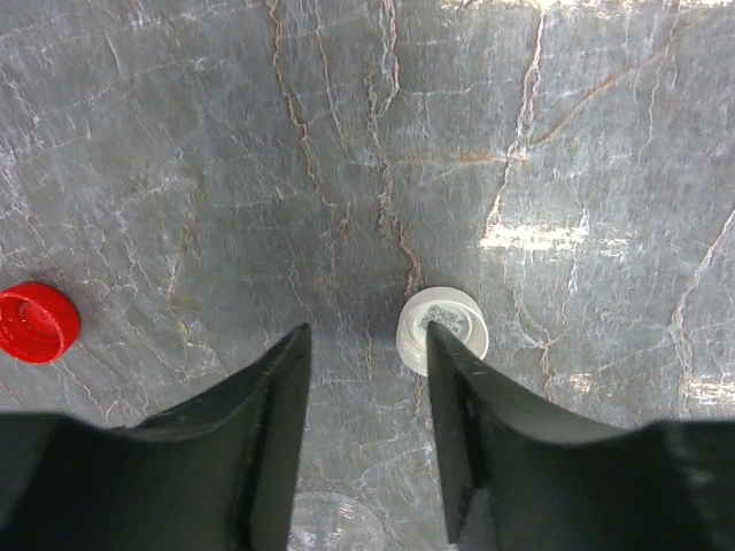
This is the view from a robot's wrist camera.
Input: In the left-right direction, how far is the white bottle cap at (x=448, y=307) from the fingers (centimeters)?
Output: Right: 2.7 cm.
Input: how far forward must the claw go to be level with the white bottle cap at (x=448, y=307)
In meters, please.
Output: 0.011 m.
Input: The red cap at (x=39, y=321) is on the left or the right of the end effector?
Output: Left.
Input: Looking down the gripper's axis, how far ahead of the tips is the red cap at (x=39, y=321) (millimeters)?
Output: 15 mm.
